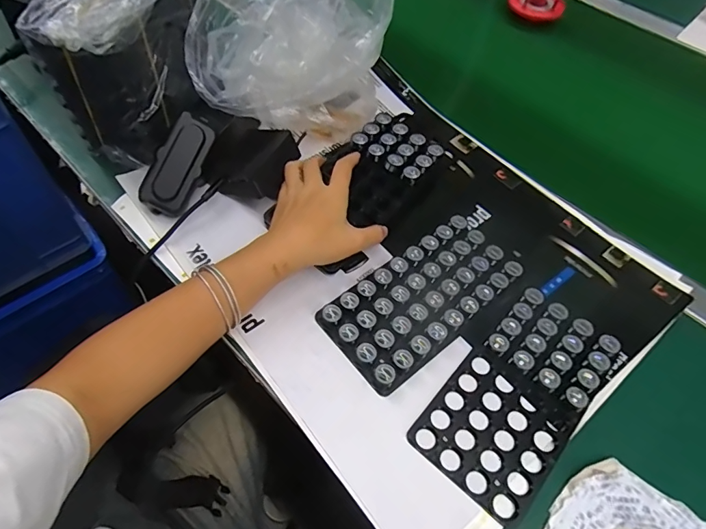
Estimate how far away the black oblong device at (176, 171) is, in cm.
45.6
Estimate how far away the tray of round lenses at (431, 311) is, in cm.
42.1
